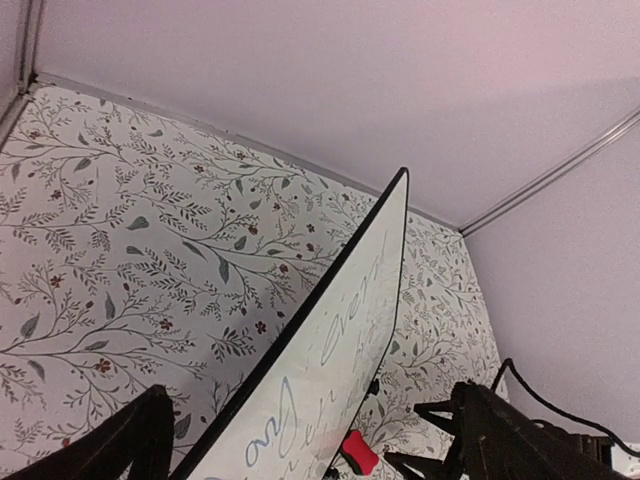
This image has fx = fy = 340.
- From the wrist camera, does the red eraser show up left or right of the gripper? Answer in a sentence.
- To center on the red eraser, the arm must translate right.
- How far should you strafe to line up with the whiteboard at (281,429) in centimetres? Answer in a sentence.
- Lining my fingers up with the whiteboard takes a sideways move of 2.4 cm to the left.
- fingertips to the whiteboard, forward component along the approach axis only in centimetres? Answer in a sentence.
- Ignoring sideways offset, the whiteboard is ahead of the fingertips along the gripper's pointing direction by 6.4 cm.
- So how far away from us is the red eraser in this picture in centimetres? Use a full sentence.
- The distance from the camera to the red eraser comes out to 39.8 cm.
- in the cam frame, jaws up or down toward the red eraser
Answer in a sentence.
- Seen from the hand camera, aiming at the red eraser calls for a shift down.
